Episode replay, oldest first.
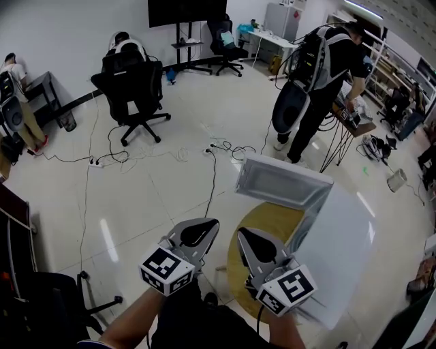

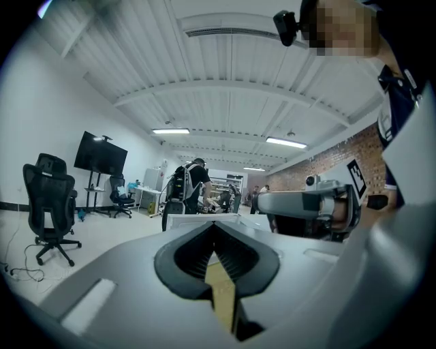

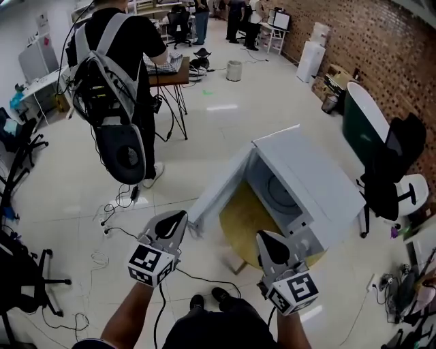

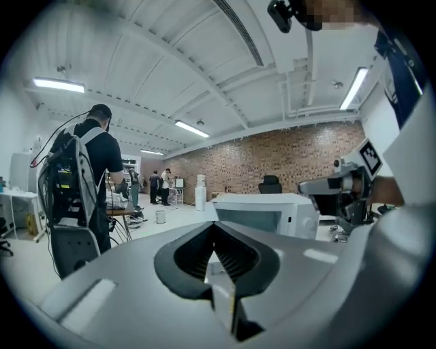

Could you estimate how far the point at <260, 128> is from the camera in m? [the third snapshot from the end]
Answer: ~2.63m
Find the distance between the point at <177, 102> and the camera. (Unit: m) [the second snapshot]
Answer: ~2.12m
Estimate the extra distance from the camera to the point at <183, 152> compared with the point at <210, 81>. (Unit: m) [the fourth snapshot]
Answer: ~3.18m
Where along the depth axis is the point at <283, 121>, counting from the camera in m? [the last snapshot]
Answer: ~2.38m
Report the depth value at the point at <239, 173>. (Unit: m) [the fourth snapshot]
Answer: ~3.12m
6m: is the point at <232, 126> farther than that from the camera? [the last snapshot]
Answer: No
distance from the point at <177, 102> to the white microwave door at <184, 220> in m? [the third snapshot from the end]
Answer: ~2.69m
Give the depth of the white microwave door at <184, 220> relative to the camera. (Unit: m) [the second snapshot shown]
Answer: ~0.34m
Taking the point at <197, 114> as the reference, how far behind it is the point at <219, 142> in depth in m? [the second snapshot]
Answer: ~1.33m
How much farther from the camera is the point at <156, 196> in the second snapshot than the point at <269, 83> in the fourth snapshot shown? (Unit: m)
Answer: 1.33m
